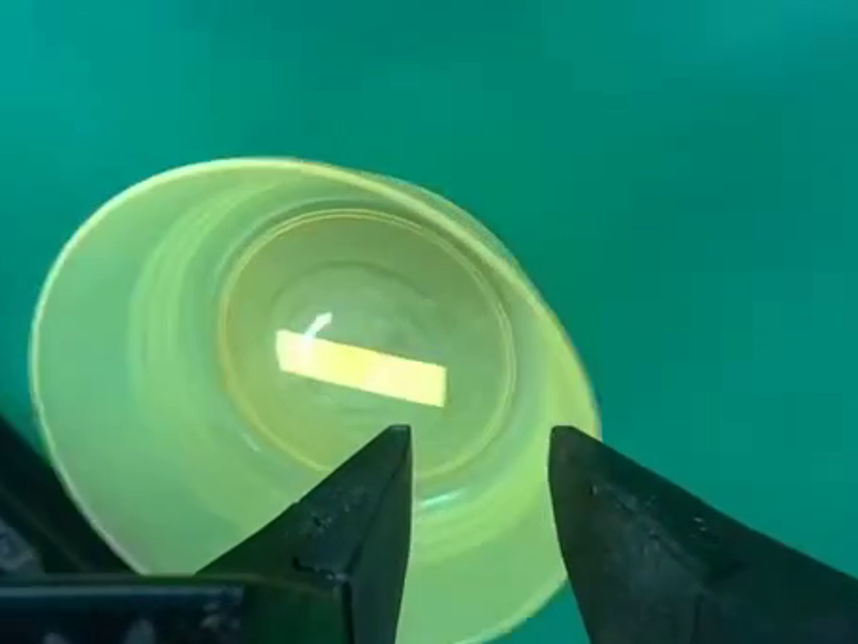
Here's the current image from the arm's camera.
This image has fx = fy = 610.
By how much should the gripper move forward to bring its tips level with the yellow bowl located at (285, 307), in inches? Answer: 2.1 in
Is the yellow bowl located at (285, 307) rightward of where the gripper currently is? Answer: No
